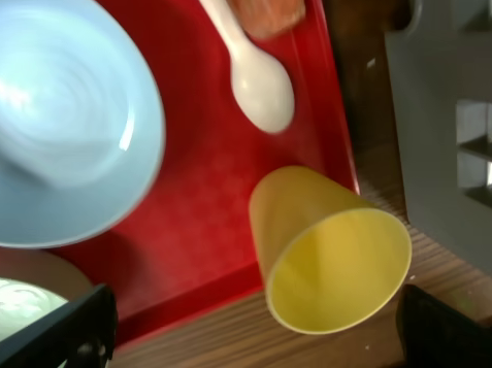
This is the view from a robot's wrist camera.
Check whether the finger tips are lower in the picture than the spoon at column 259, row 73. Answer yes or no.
Yes.

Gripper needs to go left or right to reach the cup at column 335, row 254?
From what I can see, right.

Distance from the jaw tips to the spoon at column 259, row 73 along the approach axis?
Close to 12.5 cm.

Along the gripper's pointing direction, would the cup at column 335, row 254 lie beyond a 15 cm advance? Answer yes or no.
no

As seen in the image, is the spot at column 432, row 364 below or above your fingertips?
The spot at column 432, row 364 appears below the fingertips in the image.

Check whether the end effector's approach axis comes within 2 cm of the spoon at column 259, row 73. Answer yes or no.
no

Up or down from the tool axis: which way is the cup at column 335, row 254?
Shift down.

